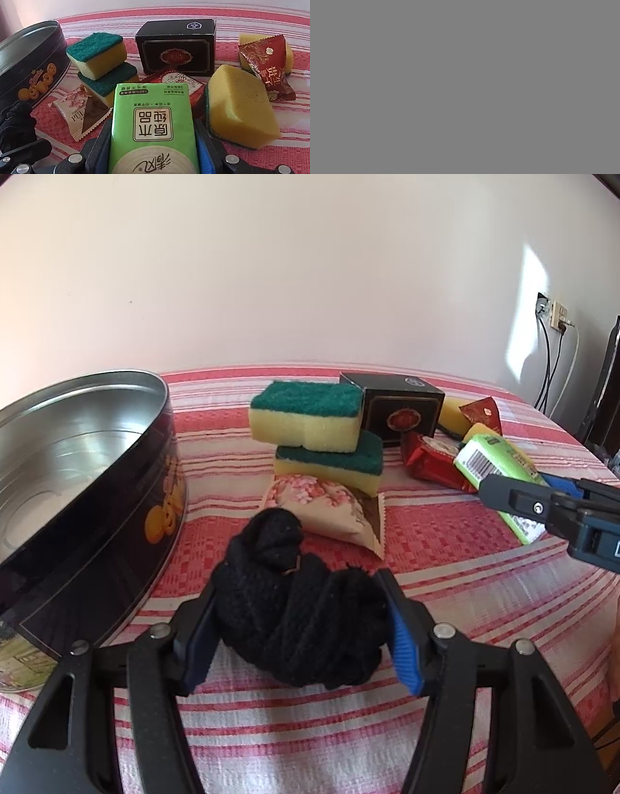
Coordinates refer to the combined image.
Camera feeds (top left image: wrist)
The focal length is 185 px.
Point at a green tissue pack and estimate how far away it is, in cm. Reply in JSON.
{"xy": [152, 132], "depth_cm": 9.2}
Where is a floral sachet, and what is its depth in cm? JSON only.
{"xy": [81, 112], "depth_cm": 18.1}
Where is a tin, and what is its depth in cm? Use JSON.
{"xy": [9, 75], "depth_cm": 17.6}
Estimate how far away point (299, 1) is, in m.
0.281
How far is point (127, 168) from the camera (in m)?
0.081
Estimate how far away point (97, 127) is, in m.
0.173
